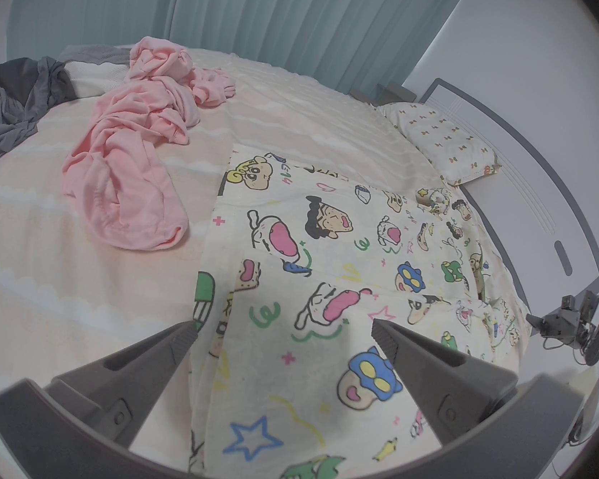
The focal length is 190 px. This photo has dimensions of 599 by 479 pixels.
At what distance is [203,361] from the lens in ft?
0.266

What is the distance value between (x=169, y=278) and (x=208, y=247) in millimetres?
34

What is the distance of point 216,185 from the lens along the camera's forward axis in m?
0.160

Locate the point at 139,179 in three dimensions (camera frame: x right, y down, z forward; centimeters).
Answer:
(-13.2, -4.9, 11.6)

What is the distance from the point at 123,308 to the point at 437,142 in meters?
1.104

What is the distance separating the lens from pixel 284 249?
0.459ft

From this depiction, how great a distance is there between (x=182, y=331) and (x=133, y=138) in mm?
167

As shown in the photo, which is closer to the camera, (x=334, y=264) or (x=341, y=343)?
(x=341, y=343)

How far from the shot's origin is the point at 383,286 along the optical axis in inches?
6.58

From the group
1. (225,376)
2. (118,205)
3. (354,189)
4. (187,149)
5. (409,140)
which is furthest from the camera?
(409,140)

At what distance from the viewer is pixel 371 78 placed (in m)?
1.123

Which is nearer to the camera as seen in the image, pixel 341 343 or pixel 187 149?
pixel 341 343

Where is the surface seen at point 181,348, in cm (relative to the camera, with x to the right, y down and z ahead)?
(-5.4, 5.2, 6.9)

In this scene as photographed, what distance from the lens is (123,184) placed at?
106 millimetres

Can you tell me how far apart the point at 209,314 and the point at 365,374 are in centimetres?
11.1

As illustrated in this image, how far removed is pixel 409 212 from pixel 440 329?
0.173m

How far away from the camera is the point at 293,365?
9.6 centimetres

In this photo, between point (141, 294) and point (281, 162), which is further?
point (281, 162)

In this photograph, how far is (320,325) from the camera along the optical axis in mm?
119

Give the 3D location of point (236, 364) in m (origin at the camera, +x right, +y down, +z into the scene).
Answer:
(-0.032, 0.067, 0.085)

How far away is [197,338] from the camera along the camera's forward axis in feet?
0.292

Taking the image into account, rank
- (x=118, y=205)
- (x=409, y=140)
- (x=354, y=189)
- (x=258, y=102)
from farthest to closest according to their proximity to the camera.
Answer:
1. (x=409, y=140)
2. (x=258, y=102)
3. (x=354, y=189)
4. (x=118, y=205)

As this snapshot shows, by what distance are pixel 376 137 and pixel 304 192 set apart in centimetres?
50.3
